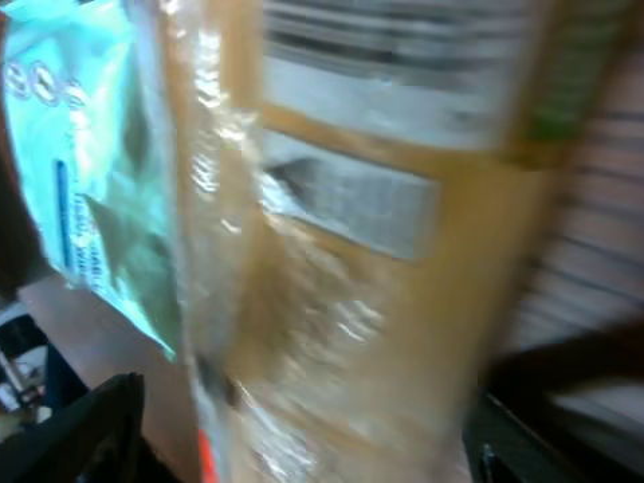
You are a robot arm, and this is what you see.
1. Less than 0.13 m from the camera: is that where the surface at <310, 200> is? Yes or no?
yes
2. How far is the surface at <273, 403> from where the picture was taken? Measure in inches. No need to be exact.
about 5 in
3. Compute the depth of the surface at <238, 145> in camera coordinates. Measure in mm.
about 96 mm
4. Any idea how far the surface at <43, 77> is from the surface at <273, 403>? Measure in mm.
about 132 mm
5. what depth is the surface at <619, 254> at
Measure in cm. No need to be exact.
about 7 cm
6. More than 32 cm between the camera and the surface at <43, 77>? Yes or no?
no
